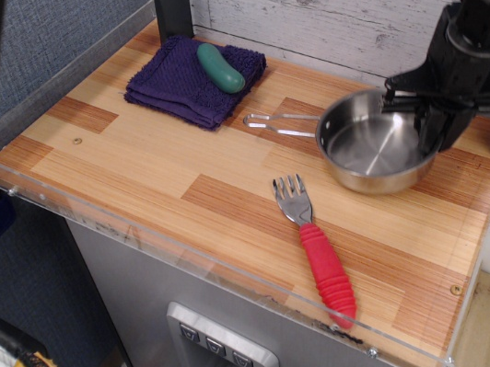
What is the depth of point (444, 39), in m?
0.394
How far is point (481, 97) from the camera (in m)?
0.424
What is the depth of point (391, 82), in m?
0.403
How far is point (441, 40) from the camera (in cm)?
39.9
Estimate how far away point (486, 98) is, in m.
0.424
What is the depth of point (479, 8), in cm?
34.9
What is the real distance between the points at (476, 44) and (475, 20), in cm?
1.6
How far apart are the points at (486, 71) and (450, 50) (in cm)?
2.9
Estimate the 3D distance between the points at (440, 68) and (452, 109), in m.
0.040
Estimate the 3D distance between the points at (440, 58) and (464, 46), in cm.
3.8
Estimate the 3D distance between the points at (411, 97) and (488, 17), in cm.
9.0
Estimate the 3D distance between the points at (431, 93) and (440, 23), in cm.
5.1
